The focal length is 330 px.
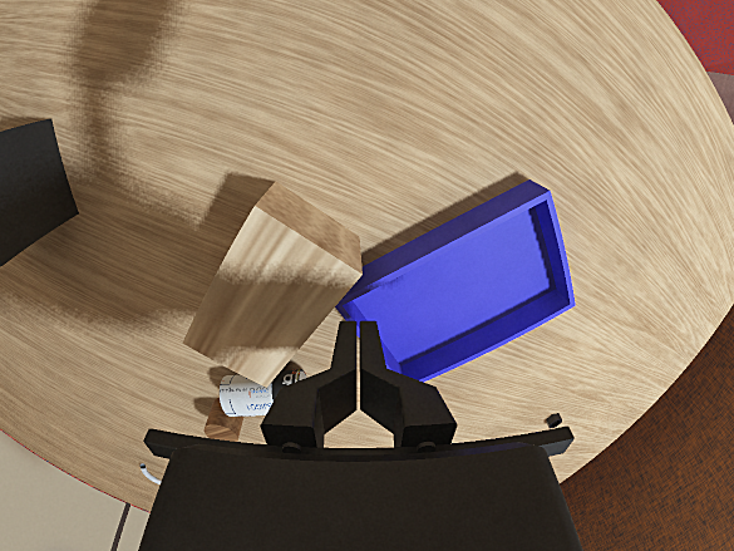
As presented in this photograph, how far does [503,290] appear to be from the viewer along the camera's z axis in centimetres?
16.8

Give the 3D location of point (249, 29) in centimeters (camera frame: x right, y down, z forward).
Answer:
(-4.7, -10.0, 10.4)

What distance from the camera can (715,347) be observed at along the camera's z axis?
0.257 m

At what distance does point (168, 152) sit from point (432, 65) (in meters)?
0.121

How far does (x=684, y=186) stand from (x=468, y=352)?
18.4 centimetres

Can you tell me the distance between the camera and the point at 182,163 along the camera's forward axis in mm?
130

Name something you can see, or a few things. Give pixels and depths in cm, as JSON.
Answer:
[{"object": "battery", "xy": [252, 394], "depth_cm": 17.2}, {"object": "nut", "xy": [553, 421], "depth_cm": 23.3}, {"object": "cylinder", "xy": [222, 424], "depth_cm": 18.5}, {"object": "tray", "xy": [466, 284], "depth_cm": 16.5}, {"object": "block", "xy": [275, 286], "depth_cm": 12.2}]

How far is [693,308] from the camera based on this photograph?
194mm

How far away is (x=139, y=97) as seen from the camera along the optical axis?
0.365 ft

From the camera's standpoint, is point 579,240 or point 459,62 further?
point 579,240

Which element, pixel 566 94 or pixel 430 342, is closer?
pixel 566 94

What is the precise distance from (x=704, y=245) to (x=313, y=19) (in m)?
0.300

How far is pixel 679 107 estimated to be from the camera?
0.117m

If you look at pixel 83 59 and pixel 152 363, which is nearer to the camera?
pixel 83 59

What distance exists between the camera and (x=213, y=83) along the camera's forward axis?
114mm

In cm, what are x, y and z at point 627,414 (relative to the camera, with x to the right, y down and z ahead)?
(28.7, 15.0, 26.4)

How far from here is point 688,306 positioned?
193mm

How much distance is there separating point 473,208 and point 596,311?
123 mm
